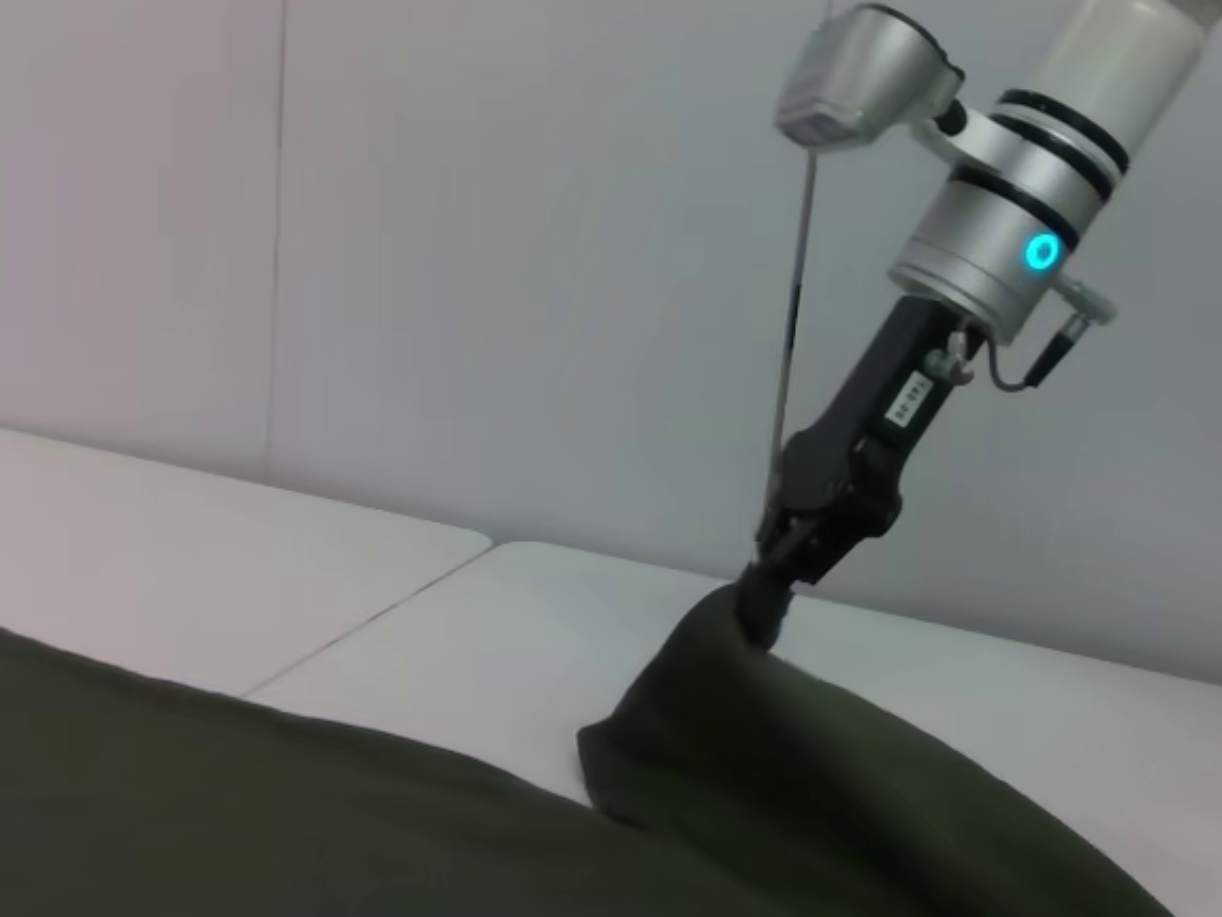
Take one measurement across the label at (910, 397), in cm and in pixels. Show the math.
True span: about 2.2 cm
Edges: (894, 423), (925, 377)
Span in pixels = sqrt((925 - 894)^2 + (423 - 377)^2) = 55 px
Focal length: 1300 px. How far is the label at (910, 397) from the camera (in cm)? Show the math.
Depth = focal length * true span / span in pixels = 1300 * 2.2 / 55 = 52.0 cm
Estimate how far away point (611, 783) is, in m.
0.574
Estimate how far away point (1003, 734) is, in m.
0.680
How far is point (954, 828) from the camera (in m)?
0.502
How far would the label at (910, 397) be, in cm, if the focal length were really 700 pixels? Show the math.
Depth = focal length * true span / span in pixels = 700 * 2.2 / 55 = 28.0 cm
